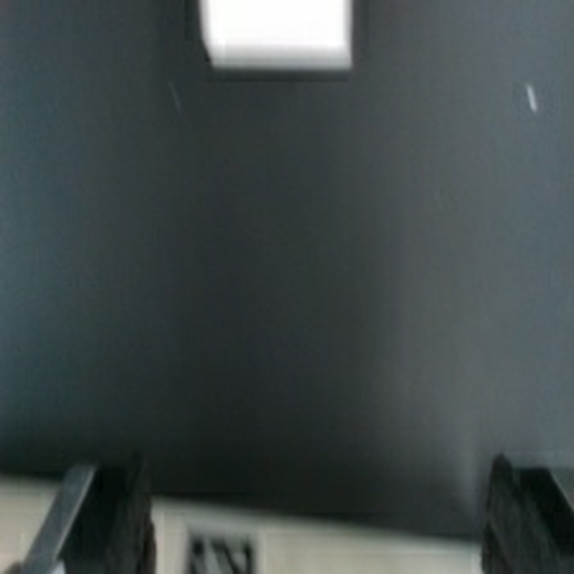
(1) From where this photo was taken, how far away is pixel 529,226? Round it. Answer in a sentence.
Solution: The estimated depth of pixel 529,226 from the camera is 13 centimeters.
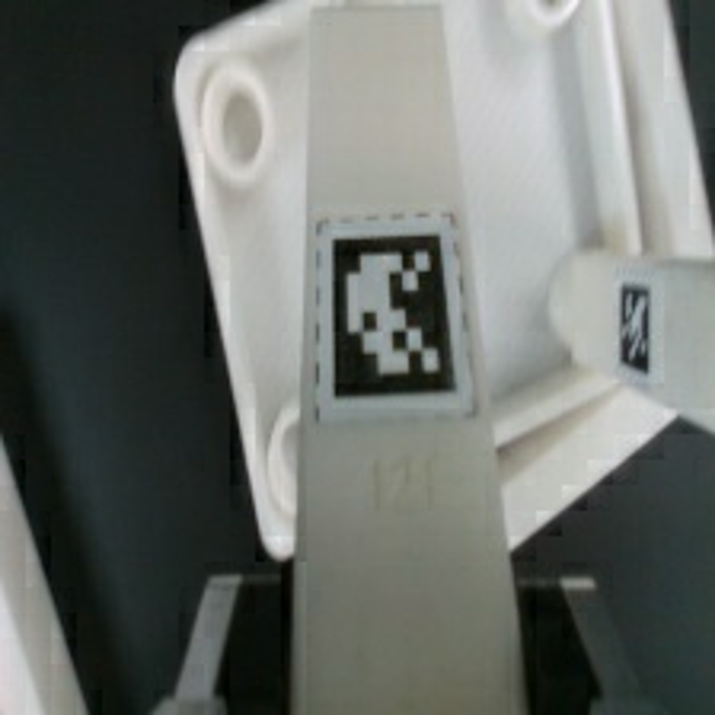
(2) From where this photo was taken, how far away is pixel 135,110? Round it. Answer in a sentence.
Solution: The estimated depth of pixel 135,110 from the camera is 27 centimeters.
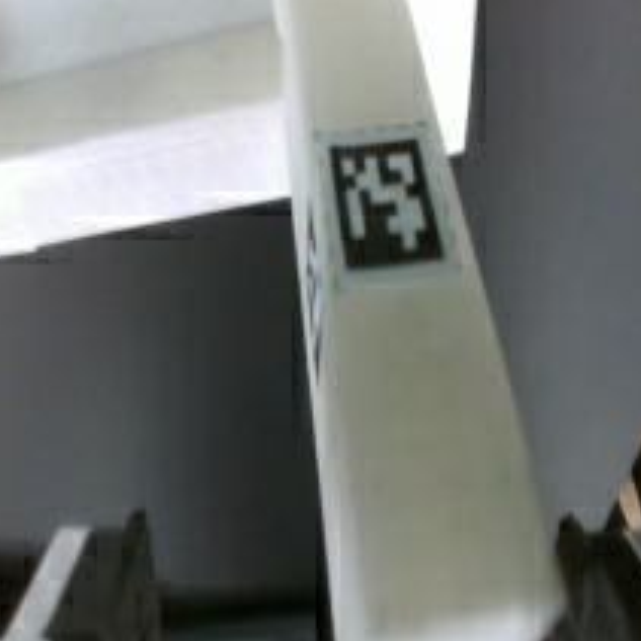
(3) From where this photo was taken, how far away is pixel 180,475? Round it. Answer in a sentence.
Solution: The estimated depth of pixel 180,475 from the camera is 35 centimeters.
